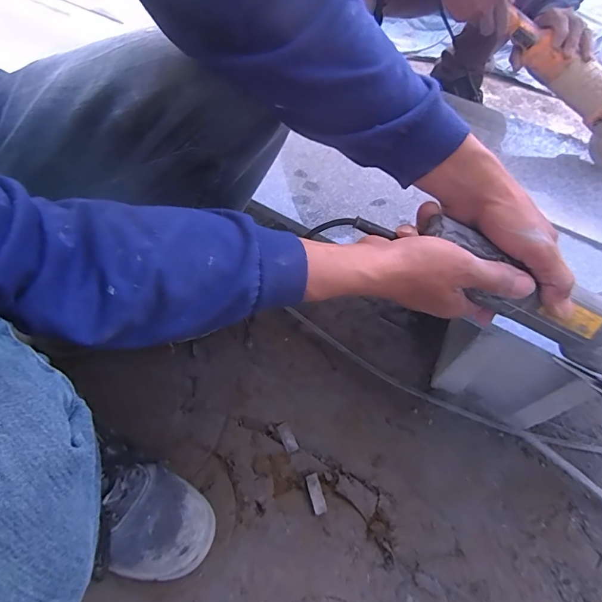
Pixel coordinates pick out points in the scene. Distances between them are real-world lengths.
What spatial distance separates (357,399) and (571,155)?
58.3 cm

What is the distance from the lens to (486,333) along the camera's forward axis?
19.76 inches

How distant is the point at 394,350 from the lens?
68.9 centimetres

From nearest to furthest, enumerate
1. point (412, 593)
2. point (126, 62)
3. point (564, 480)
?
point (126, 62)
point (412, 593)
point (564, 480)

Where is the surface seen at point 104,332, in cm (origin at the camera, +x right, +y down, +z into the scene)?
(-12.7, 2.0, 25.5)

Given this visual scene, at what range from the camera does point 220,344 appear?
2.149 feet

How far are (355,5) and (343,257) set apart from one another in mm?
195

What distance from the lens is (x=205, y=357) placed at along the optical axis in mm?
637

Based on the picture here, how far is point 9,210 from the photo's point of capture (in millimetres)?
213

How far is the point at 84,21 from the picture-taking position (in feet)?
3.109

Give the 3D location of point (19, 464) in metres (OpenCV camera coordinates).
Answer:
(-0.082, 0.047, 0.116)

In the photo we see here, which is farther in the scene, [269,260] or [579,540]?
[579,540]

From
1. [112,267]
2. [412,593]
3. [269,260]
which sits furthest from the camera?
[412,593]

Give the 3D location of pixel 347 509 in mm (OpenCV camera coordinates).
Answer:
(57, 265, 545)

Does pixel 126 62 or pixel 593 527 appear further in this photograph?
pixel 593 527

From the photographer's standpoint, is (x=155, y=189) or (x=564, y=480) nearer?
(x=155, y=189)

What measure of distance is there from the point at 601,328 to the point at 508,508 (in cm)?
30.3

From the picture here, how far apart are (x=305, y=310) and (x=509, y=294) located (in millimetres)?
388

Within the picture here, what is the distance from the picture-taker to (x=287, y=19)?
0.927 ft

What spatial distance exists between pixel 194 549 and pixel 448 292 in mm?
373

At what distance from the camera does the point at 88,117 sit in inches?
13.18

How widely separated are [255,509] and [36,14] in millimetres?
1198

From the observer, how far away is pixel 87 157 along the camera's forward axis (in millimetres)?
344
